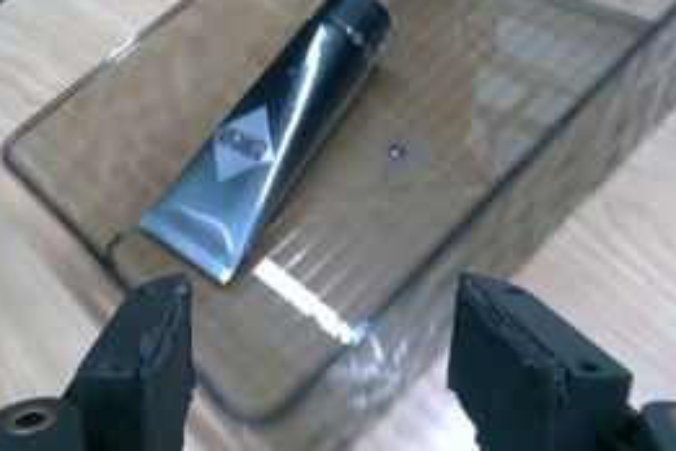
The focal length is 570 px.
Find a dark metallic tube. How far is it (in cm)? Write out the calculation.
Pixel: (275, 130)
Endpoints: (242, 101), (314, 152)
Size in pixels = √((314 − 242)² + (152 − 101)²) = 88 px
True size ≈ 4.0 cm
Depth = focal length × true size / size in pixels = 570 × 4.0 / 88 = 25.9 cm
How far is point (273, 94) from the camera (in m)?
0.251
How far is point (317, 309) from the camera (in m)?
0.230
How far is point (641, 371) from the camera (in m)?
0.188
